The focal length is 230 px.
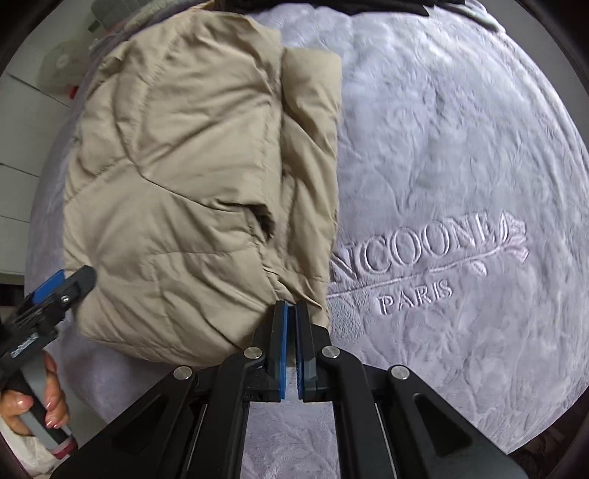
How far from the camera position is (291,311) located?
11.0 centimetres

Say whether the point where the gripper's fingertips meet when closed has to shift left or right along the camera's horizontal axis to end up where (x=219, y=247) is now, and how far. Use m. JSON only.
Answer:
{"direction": "left", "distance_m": 0.034}

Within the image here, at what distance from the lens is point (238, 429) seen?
0.05m

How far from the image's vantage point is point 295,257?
0.391 ft

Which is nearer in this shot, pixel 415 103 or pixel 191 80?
pixel 191 80

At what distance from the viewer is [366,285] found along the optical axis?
0.13 m

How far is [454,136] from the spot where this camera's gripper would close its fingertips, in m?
0.22

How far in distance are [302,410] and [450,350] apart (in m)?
0.10

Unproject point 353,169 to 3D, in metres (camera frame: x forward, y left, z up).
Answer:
(0.174, -0.053, 0.068)

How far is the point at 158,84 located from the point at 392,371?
7.69 inches

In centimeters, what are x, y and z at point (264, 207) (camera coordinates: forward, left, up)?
(11.3, 1.2, 2.2)

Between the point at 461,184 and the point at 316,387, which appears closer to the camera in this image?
the point at 316,387

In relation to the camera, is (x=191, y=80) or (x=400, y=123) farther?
(x=400, y=123)

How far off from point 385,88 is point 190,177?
212 millimetres

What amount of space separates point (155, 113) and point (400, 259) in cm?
17.7

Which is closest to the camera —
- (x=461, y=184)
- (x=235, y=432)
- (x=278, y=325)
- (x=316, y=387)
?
(x=235, y=432)

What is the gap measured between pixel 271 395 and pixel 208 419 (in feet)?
0.08

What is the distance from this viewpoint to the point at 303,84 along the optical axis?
12.3 cm

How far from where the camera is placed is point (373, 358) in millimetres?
110

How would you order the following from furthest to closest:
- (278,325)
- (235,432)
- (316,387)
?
(278,325) → (316,387) → (235,432)

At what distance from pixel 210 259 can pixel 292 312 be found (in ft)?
0.16

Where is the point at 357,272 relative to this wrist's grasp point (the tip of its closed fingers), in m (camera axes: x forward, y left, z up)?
(0.002, -0.040, 0.025)

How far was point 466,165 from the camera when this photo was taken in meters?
0.15

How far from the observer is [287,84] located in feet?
0.42

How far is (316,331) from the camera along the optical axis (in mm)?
92

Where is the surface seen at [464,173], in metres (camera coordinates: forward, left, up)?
(0.152, -0.159, 0.072)

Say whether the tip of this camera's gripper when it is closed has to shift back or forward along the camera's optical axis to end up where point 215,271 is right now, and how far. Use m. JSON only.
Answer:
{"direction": "back", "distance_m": 0.023}
